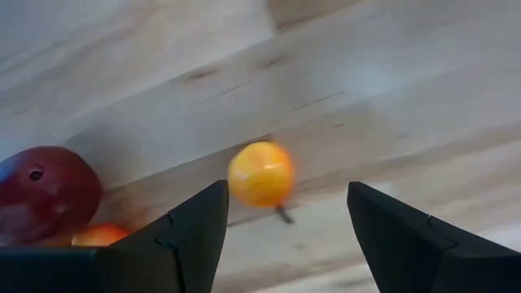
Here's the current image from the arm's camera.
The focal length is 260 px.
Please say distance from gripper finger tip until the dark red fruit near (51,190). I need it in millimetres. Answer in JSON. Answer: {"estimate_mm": 105}
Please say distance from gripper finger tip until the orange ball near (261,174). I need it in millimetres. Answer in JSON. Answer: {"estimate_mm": 17}
